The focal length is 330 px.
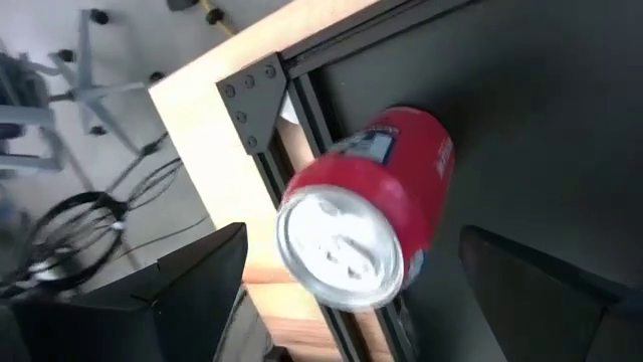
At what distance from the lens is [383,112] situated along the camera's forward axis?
20.4cm

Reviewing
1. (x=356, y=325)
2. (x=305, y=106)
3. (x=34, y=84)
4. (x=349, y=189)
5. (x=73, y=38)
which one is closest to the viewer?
(x=349, y=189)

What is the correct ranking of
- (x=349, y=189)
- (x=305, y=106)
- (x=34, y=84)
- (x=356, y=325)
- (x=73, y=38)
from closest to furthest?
(x=349, y=189) → (x=305, y=106) → (x=356, y=325) → (x=34, y=84) → (x=73, y=38)

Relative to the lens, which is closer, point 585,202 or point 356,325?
point 585,202

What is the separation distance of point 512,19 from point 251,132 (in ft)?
0.577

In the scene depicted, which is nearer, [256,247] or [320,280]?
[320,280]

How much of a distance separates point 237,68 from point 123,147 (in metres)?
1.610

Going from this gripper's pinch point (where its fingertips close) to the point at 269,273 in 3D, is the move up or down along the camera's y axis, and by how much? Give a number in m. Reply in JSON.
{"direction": "down", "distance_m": 0.064}

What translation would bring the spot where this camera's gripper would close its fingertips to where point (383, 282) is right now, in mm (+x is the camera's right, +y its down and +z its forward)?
(10, 14, 2)

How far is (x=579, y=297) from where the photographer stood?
6.3cm

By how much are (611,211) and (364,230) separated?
0.168m

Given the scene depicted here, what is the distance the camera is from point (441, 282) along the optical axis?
0.250 meters

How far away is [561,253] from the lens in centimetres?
20.4

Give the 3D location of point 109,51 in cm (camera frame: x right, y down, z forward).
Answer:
(-94.3, -57.9, 140.9)

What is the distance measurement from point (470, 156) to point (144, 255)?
84.70 inches

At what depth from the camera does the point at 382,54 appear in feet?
0.653

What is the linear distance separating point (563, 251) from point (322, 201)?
18.1 centimetres

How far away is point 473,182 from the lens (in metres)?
0.208

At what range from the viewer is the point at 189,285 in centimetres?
6.9

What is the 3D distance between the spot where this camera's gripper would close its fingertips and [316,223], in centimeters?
1.4

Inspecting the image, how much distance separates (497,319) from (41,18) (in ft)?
6.972

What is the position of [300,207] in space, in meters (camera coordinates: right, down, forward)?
(-0.008, 0.008, 0.114)

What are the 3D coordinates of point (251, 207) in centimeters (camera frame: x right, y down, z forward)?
(-6.4, 2.0, 28.4)

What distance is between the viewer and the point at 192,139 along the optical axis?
0.293 meters

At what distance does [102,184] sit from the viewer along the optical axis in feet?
5.822

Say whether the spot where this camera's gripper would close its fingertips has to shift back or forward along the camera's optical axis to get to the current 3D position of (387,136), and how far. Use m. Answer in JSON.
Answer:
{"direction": "forward", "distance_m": 0.042}

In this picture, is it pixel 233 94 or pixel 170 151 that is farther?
pixel 170 151
